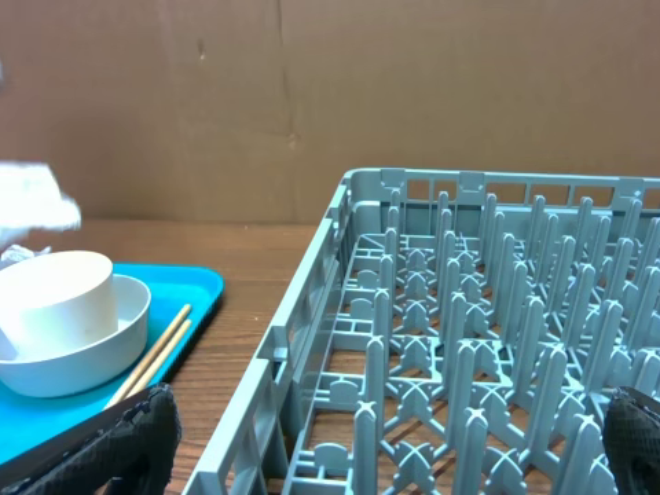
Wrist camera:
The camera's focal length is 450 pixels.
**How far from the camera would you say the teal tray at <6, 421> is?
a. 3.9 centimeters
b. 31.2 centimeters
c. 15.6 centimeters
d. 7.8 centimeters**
b.

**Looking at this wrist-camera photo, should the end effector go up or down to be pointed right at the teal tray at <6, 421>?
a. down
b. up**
a.

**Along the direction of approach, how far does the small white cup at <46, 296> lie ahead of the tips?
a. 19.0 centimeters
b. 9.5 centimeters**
a.

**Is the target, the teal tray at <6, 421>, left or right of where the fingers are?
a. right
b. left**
b.

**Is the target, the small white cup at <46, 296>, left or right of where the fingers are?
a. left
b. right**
a.

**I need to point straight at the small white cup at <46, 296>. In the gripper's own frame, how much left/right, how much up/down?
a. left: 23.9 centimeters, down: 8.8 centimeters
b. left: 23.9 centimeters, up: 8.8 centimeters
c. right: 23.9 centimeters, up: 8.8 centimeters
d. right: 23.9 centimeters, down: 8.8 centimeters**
a.

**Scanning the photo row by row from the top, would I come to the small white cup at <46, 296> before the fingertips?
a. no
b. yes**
b.

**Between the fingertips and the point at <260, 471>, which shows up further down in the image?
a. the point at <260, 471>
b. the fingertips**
a.

